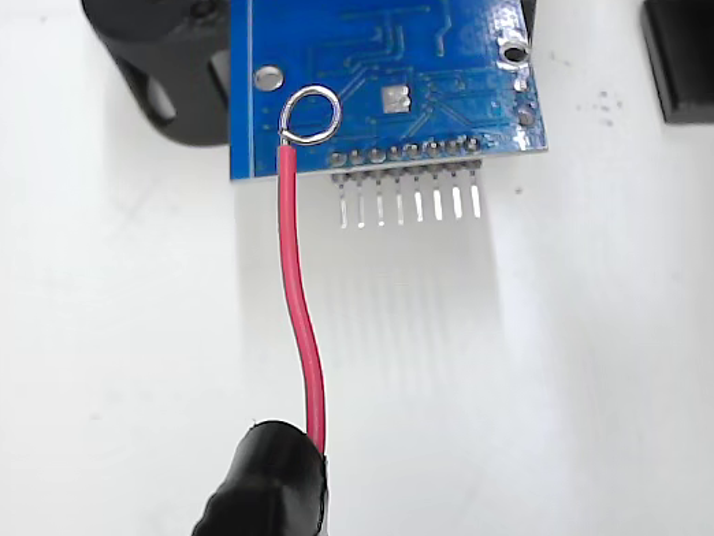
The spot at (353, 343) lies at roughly 320 mm from the camera.
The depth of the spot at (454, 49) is 262 mm.
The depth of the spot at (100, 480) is 314 mm.
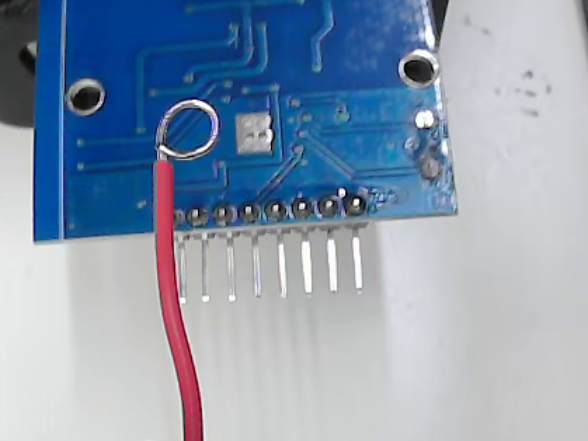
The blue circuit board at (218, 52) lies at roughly 203 mm from the camera.
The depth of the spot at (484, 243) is 270 mm.
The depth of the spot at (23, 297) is 276 mm.
